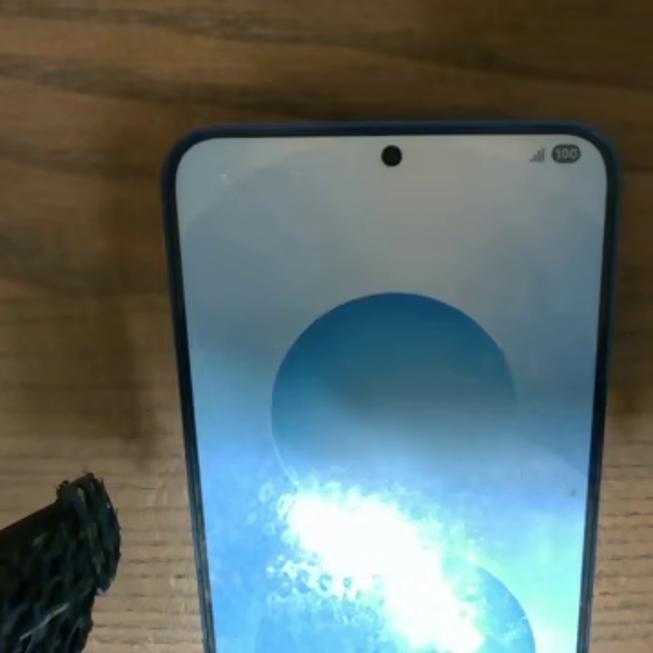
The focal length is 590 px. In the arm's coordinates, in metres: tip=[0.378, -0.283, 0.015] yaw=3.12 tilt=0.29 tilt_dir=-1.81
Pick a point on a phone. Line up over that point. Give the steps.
Phone: pixel (390, 251)
Spot straight below the gripper: (383, 501)
Error right in the picture ≈ 0.001 m
Error up in the picture ≈ 0.045 m
Picture right, in the arm's axes = (cos(yaw), sin(yaw)) = (cos(3.12), sin(3.12)) = (-1.000, 0.022)
Picture up, in the arm's axes = (-sin(yaw), cos(yaw)) = (-0.022, -1.000)
Move = error right · picture right + error up · picture up = 0.001 · (-1.000, 0.022) + 0.045 · (-0.022, -1.000) = (-0.002, -0.045) m
Goal = tip + move = (0.378, -0.283) + (-0.002, -0.045) = (0.376, -0.328) m
Length of the move = √((-0.002)² + (-0.045)²) = 0.045 m
Already lined up (within 0.02 m)? 0.045 ≥ 0.02, so no
